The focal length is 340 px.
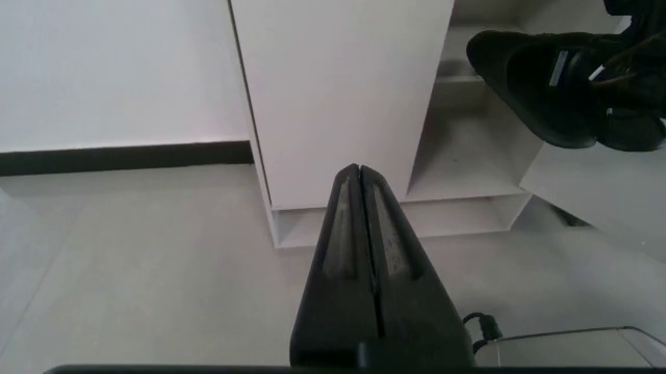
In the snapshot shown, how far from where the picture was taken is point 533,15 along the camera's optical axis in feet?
1.581

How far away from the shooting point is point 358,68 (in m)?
0.349

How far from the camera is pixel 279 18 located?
0.310 m

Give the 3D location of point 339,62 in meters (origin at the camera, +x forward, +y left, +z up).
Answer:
(0.343, -0.008, 0.130)

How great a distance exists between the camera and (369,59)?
34.4 centimetres

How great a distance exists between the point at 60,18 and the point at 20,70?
11.6cm

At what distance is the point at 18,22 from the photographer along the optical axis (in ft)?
1.503

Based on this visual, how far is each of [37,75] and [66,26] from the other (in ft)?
0.329

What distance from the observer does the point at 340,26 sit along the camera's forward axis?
32.1 centimetres

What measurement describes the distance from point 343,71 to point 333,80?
0.014 metres

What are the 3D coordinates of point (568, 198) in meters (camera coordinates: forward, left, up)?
(0.451, -0.316, -0.010)

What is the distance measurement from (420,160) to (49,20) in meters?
0.560

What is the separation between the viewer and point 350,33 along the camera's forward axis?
32.6 cm

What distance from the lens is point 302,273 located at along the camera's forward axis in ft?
1.764

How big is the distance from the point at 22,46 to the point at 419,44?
54.8 cm

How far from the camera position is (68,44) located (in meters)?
0.481

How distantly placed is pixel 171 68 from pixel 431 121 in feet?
1.418

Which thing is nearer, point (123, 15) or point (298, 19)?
point (298, 19)

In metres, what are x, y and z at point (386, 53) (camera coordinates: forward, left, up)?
(0.341, -0.055, 0.139)

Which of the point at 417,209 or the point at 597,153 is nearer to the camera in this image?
the point at 597,153

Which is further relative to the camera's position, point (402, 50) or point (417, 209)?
point (417, 209)
